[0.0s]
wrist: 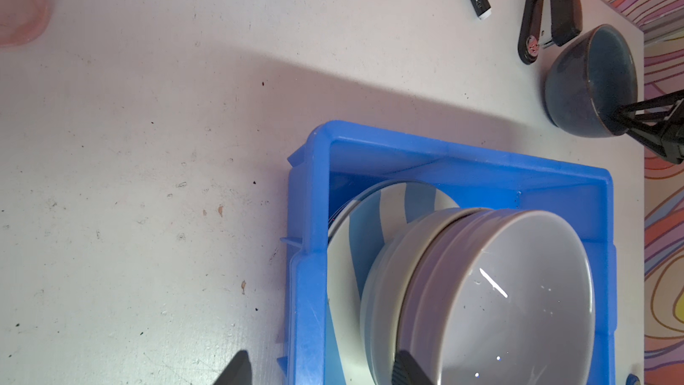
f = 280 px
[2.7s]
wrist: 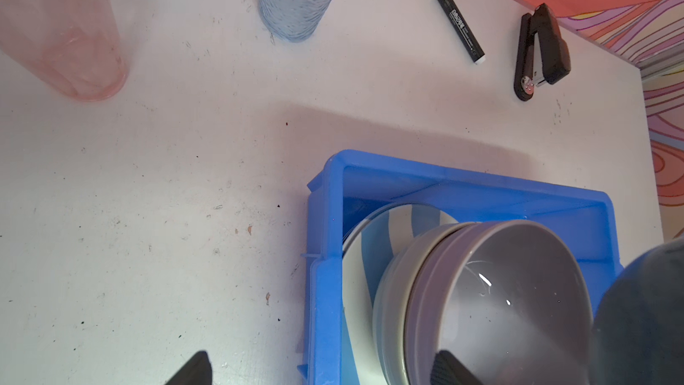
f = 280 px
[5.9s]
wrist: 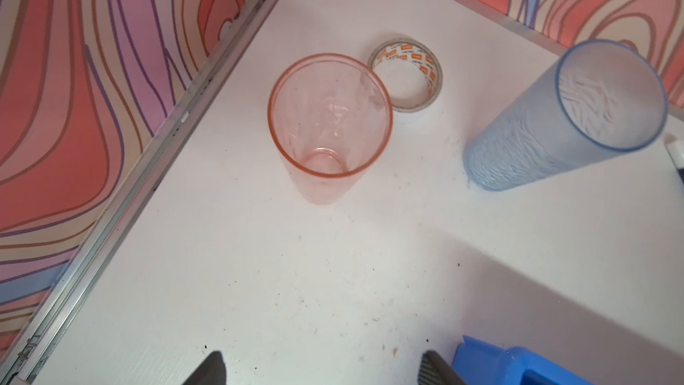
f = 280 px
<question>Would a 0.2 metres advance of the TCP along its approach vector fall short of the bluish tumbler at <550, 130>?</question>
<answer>no</answer>
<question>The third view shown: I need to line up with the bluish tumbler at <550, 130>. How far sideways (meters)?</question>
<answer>0.173 metres right or so.</answer>
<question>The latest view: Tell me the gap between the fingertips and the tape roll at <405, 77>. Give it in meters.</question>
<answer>0.346 metres, roughly.</answer>
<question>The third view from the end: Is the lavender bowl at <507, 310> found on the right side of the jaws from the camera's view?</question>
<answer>yes</answer>
